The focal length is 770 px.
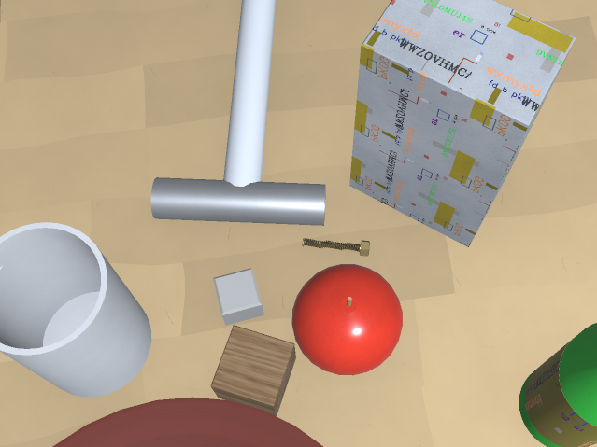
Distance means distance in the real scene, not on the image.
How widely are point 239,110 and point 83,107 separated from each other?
0.116 m

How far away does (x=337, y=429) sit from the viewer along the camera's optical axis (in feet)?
1.499

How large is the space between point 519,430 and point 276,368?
15.2cm

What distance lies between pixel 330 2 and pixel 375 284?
250mm

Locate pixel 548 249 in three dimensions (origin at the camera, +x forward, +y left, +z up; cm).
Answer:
(49.8, -16.5, -1.7)

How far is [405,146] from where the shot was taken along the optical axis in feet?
1.421

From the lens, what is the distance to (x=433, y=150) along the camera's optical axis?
1.379ft

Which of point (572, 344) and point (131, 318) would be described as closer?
point (572, 344)

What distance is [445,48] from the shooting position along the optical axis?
1.218 feet

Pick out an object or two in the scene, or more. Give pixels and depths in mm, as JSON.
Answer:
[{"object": "block", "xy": [254, 370], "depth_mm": 435}, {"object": "box", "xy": [448, 104], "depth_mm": 375}]

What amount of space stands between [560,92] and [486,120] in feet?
0.673

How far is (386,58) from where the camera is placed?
37.2 centimetres

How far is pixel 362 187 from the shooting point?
510 mm

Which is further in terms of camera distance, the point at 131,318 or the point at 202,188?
the point at 202,188

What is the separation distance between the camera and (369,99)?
412 mm

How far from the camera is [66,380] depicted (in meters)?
0.423

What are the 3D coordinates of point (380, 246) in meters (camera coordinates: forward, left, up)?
(0.502, -0.054, -0.015)

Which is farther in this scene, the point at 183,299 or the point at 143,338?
the point at 183,299
